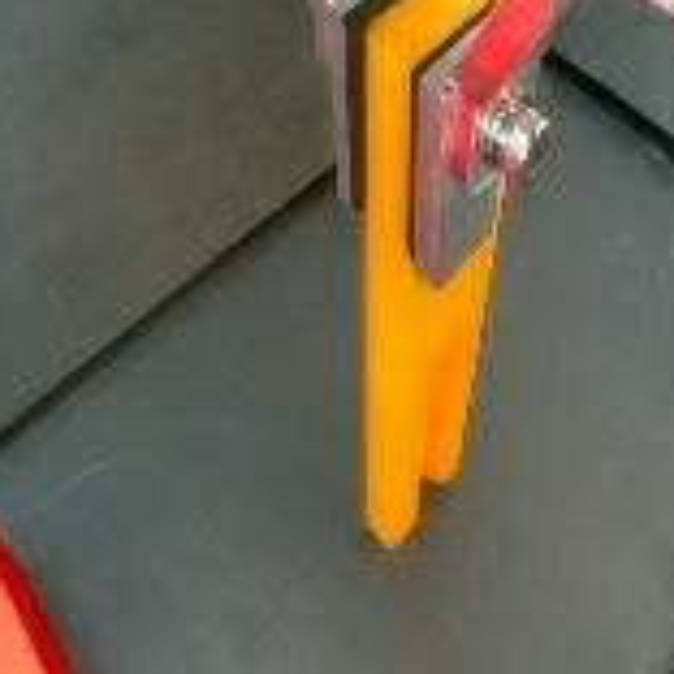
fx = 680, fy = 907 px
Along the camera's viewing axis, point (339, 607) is 22.7 centimeters out.
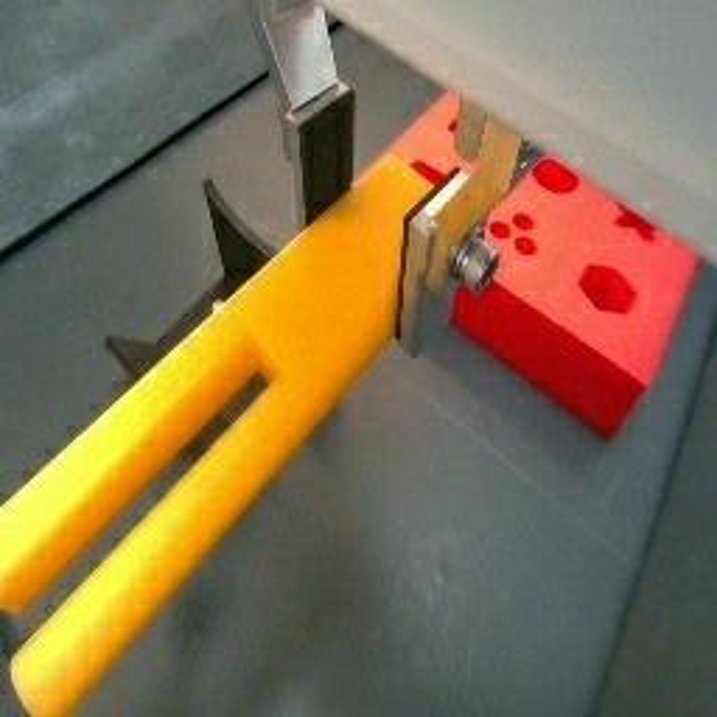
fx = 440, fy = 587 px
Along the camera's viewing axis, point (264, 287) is 14.2 centimeters out.
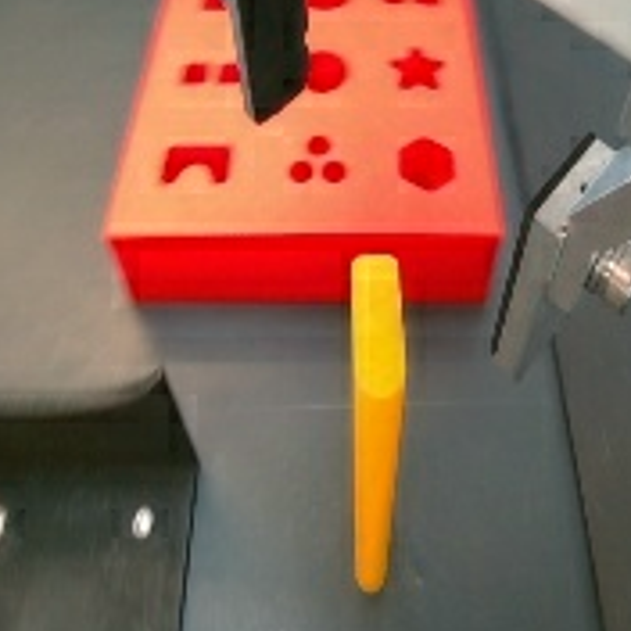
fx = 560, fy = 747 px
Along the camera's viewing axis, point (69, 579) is 28.8 centimeters out.
